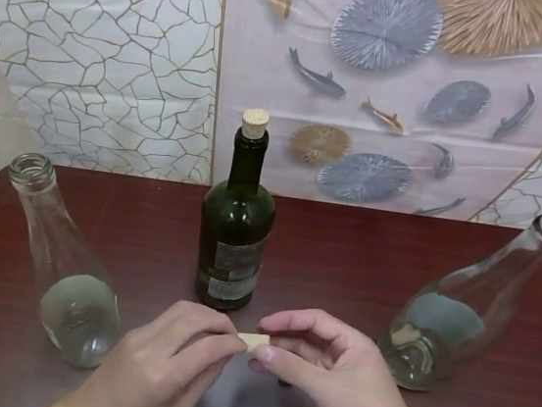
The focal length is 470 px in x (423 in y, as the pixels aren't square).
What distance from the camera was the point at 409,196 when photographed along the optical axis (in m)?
0.709

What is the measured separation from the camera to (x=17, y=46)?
1.646 feet

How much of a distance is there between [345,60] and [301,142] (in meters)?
0.142

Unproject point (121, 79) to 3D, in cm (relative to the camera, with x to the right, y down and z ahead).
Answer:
(-18.0, -16.6, 54.9)

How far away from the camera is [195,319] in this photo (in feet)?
1.162

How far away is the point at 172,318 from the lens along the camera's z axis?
14.10 inches

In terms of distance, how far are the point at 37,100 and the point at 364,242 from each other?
506 millimetres

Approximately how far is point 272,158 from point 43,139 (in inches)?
13.49

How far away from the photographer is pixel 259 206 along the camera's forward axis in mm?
465

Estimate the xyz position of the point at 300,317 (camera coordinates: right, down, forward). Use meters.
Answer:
(0.024, 0.105, 0.406)

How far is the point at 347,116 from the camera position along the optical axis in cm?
57.3

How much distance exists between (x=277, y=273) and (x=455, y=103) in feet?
1.029

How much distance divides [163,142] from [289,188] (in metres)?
0.203

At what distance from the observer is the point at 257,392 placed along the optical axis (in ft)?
1.738

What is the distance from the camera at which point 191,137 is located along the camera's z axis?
638 mm

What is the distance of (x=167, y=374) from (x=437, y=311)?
29.1 centimetres

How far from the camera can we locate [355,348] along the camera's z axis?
382mm

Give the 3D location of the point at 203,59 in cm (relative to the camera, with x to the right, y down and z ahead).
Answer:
(-7.7, -18.3, 53.4)
